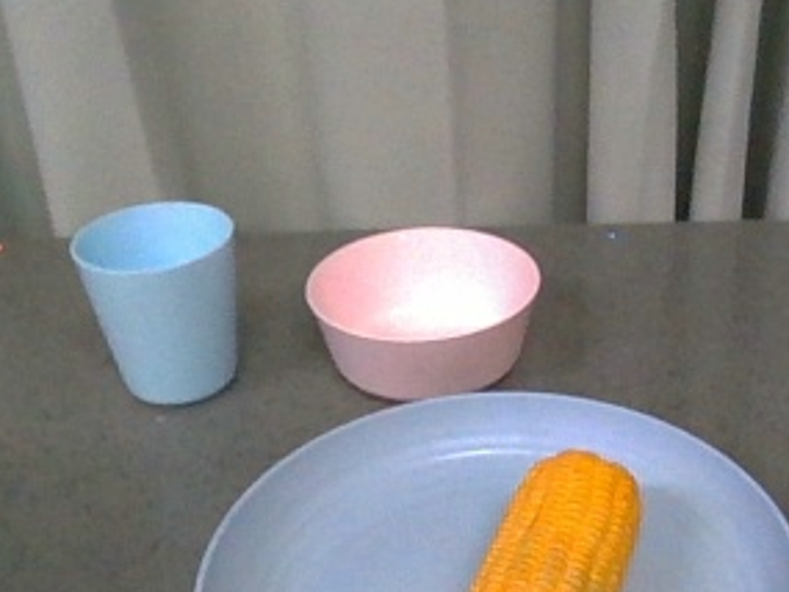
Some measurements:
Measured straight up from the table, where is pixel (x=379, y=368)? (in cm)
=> Relative to the table, the height of pixel (x=379, y=368) is 2.3 centimetres.
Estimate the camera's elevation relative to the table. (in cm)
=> The lens's height over the table is 30.4 centimetres.
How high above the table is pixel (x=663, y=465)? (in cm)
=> Measured up from the table, pixel (x=663, y=465) is at 2.3 centimetres.
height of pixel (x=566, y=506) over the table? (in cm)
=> Measured up from the table, pixel (x=566, y=506) is at 5.0 centimetres.
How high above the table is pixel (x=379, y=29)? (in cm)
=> Pixel (x=379, y=29) is 13.0 centimetres above the table.
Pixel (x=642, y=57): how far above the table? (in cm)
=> Pixel (x=642, y=57) is 11.2 centimetres above the table.
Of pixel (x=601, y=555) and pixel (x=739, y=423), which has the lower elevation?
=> The one that's lower is pixel (x=739, y=423).
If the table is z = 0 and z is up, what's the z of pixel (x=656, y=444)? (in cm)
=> Pixel (x=656, y=444) is 2.8 centimetres above the table.
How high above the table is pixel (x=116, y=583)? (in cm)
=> Pixel (x=116, y=583) is 0.0 centimetres above the table.
